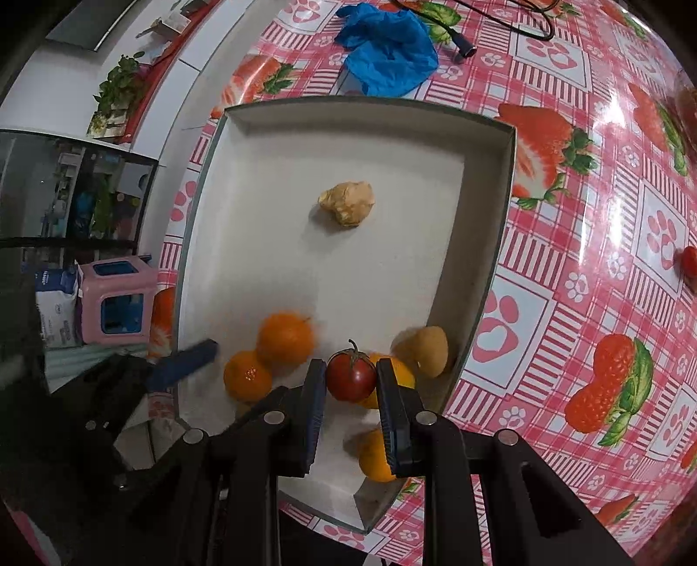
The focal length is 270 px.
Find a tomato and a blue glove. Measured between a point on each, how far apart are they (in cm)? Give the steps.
Tomato: at (352, 374), depth ≈ 12.0 cm
Blue glove: at (390, 67), depth ≈ 13.9 cm
Gap in the image plane ≈ 20.1 cm
Depth gap = 13.9 − 12.0 = 1.9 cm
Straight-line distance = √(gap in the image plane² + depth gap²) = √(20.1² + 1.9²) = 20.2 cm
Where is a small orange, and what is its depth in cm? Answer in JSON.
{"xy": [245, 376], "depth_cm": 16.6}
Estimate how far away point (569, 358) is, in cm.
12.5
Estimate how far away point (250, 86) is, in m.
0.173
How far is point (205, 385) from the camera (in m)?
0.224
